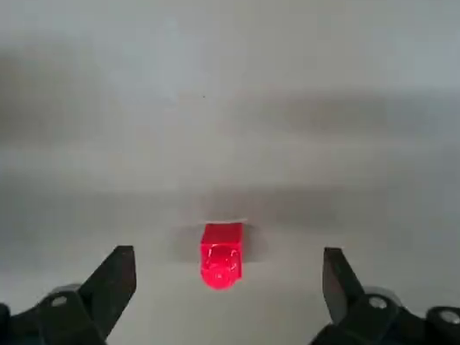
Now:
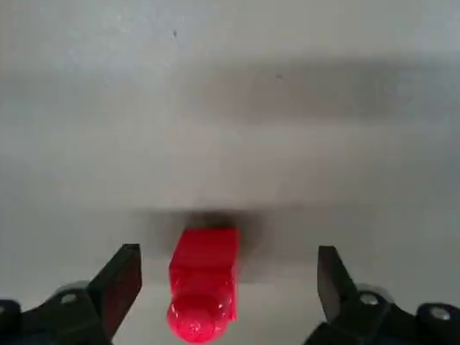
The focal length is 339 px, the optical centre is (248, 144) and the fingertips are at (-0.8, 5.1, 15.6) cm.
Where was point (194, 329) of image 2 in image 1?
[218, 277]
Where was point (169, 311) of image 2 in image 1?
[203, 268]
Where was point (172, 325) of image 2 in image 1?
[205, 276]
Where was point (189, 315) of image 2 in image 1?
[216, 268]
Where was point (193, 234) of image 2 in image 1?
[213, 226]
